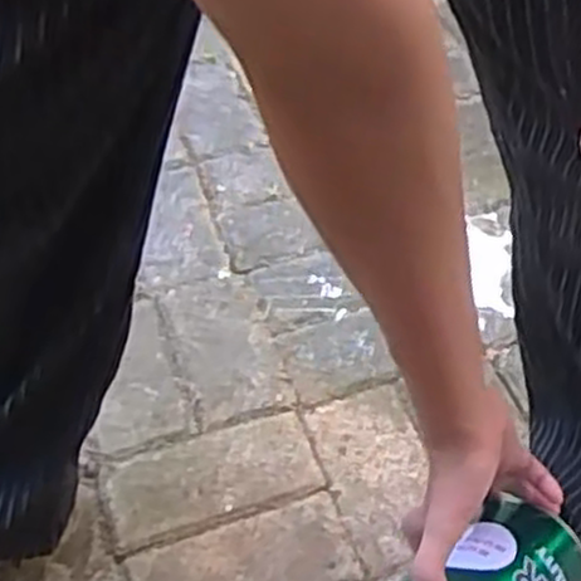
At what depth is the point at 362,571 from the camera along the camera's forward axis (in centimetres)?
83.7

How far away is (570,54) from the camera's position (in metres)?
0.477

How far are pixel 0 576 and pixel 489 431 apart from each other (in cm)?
54.0

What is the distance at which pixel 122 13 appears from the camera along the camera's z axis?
20.85 inches

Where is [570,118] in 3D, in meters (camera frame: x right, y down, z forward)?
(0.148, -0.089, 0.497)

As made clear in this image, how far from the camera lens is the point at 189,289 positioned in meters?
1.115

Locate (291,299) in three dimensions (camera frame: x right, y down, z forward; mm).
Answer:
(2, 13, 1088)

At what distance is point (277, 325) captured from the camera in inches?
41.78

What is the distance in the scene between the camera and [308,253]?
1.126 m

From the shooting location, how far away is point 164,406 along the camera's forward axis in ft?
3.262

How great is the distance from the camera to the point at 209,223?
1194 mm

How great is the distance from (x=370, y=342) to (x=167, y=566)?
331 millimetres

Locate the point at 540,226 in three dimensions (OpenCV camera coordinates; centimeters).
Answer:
(16.5, -4.1, 61.4)

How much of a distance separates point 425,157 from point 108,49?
0.234 metres

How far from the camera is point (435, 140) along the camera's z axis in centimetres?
38.1

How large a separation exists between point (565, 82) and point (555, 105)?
0.59 inches

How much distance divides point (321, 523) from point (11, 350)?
0.353m
